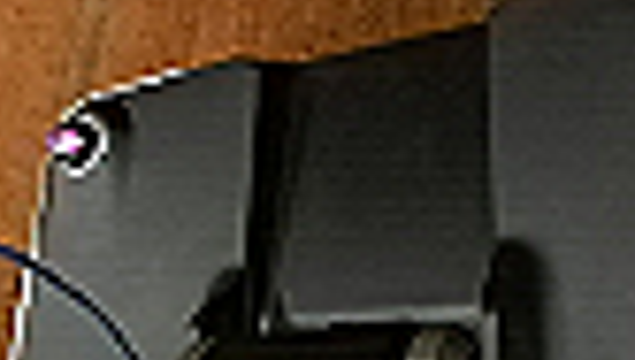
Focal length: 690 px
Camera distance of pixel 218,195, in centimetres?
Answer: Roughly 54.7 centimeters.
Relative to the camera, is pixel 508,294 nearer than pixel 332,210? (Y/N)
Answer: Y
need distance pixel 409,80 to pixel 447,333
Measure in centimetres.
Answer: They're about 24.8 centimeters apart.
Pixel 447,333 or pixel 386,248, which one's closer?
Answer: Pixel 447,333, by the look of it.
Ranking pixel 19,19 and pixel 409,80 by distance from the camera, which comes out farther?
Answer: Pixel 19,19 is further away.
